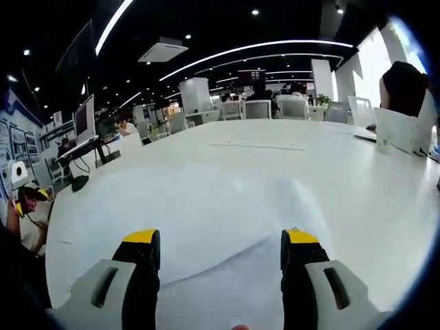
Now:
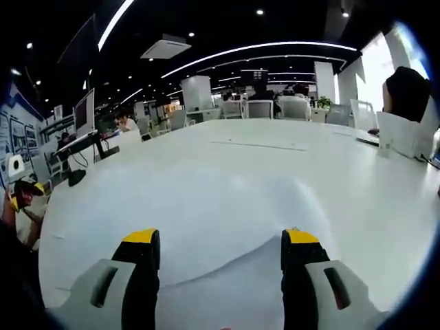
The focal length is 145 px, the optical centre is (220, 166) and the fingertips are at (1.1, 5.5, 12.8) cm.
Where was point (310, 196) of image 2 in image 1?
[308, 195]
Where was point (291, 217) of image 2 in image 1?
[289, 215]
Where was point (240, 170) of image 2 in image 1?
[239, 171]
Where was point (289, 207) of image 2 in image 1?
[288, 206]
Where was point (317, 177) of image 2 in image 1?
[315, 175]
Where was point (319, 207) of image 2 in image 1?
[316, 205]
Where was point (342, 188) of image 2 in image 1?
[338, 185]
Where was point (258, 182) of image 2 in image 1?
[258, 181]
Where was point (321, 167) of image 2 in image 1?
[319, 165]
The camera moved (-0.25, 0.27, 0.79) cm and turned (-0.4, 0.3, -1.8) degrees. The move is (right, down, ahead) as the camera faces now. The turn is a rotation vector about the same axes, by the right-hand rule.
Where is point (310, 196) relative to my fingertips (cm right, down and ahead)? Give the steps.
Same point in image 1: (308, 195)
Lens distortion: too large to triangulate
Estimated depth ≈ 16.6 cm
Right of the camera ≈ 12.3 cm
Down from the camera ≈ 4.1 cm
From the fingertips = (right, down, depth) - fingertips = (12.3, 4.1, 16.6) - (1.1, 5.5, 12.8) = (11.2, -1.4, 3.8) cm
Between the fingers? no
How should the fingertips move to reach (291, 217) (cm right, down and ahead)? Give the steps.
Same point in image 1: (289, 215)
Lens distortion: too large to triangulate
Estimated depth ≈ 14.1 cm
Right of the camera ≈ 8.1 cm
Down from the camera ≈ 5.7 cm
From the fingertips = (right, down, depth) - fingertips = (8.1, 5.7, 14.1) - (1.1, 5.5, 12.8) = (7.0, 0.2, 1.3) cm
Between the fingers? no
